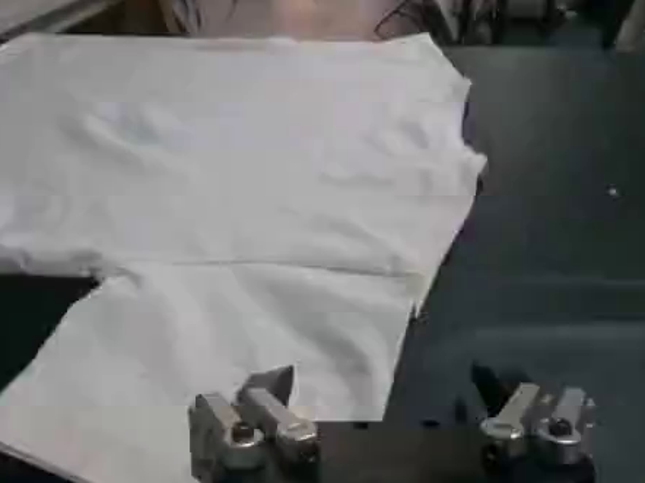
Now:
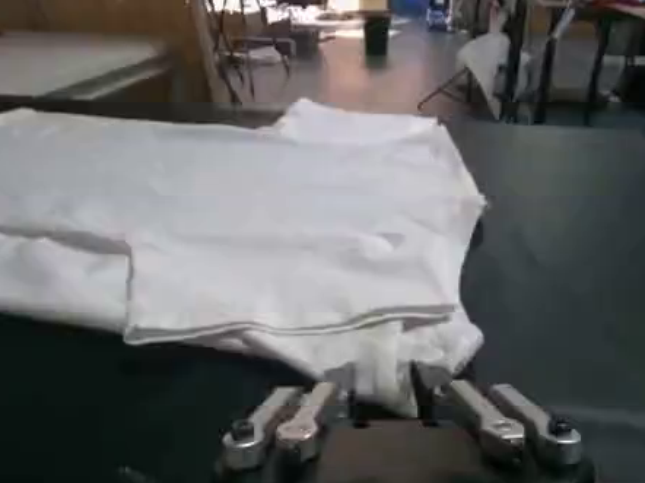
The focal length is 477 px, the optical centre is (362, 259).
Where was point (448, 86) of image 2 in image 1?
[404, 6]
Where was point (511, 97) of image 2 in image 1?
[471, 15]
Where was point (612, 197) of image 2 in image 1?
[566, 112]
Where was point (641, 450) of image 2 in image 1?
[587, 299]
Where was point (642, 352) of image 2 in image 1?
[589, 233]
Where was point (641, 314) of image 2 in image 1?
[589, 205]
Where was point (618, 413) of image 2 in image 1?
[570, 277]
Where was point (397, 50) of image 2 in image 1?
out of view
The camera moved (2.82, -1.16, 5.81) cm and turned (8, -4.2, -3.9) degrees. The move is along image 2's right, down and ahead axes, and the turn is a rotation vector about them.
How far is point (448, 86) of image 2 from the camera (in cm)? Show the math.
Match in image 1: (404, 6)
Lens distortion: small
Without the rotation = (404, 6) rotated by (-8, 4.2, 3.9) degrees = (450, 88)
Disparity in x = 450 - 448 = 2 px, too small to triangulate
Depth by eye ≈ 378.6 cm
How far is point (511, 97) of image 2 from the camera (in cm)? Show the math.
Match in image 1: (471, 15)
Lens distortion: small
Without the rotation = (471, 15) rotated by (-8, 4.2, 3.9) degrees = (515, 99)
Disparity in x = 515 - 511 = 4 px, too small to triangulate
Depth by eye ≈ 220.3 cm
